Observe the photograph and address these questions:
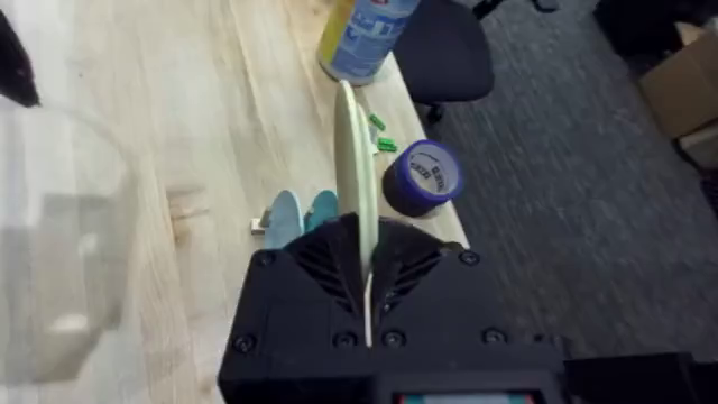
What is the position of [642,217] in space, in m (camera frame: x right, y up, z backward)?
(1.502, -0.115, -2.211)

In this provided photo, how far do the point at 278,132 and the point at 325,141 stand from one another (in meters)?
0.071

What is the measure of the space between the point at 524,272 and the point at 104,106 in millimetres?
1663

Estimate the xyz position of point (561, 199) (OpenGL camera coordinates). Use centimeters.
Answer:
(97.8, -1.6, -203.2)

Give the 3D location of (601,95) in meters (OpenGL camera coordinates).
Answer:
(1.488, 0.627, -2.564)

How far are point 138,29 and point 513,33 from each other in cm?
238.7

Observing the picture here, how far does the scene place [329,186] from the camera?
1.937 feet

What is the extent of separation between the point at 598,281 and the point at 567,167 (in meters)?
0.599

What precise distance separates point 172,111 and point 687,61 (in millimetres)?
3046

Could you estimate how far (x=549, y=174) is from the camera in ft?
6.812

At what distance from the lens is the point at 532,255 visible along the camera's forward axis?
1.815 meters

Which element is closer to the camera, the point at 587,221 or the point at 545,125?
the point at 587,221

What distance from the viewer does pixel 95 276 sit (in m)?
0.443

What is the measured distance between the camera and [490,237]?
5.810 feet

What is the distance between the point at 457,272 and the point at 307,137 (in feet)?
1.636

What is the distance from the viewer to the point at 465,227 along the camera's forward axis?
68.46 inches

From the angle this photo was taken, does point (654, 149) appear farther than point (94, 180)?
Yes

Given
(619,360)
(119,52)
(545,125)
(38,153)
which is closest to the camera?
(38,153)

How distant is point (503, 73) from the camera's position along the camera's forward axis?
2288 mm

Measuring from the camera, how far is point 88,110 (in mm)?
511

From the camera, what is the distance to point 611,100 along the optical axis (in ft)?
8.478

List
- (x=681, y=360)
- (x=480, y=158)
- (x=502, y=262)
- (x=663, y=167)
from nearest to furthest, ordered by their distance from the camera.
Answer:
(x=681, y=360)
(x=502, y=262)
(x=480, y=158)
(x=663, y=167)
